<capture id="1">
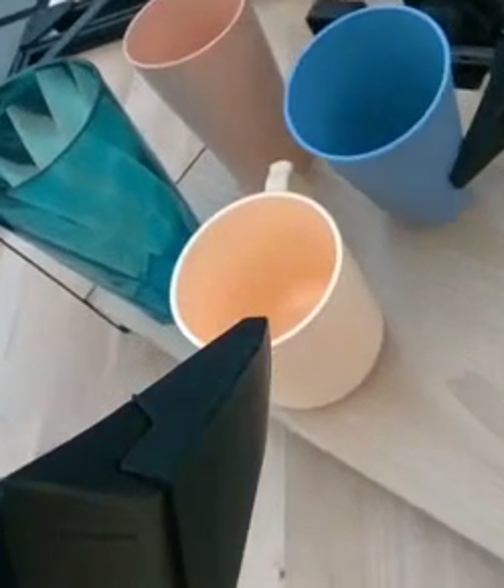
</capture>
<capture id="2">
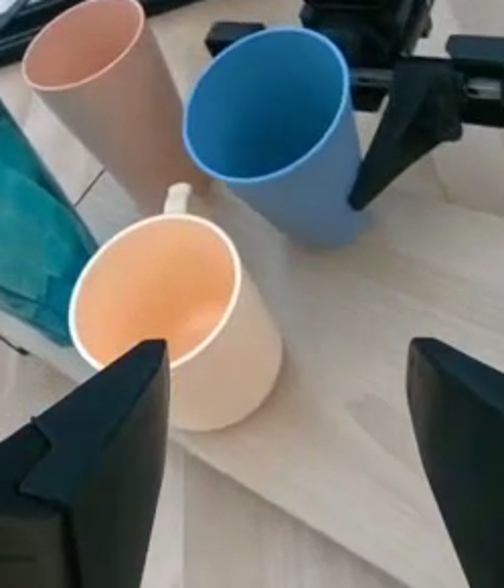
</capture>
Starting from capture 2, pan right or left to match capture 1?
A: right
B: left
B
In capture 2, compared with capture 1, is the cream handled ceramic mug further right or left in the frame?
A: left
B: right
A
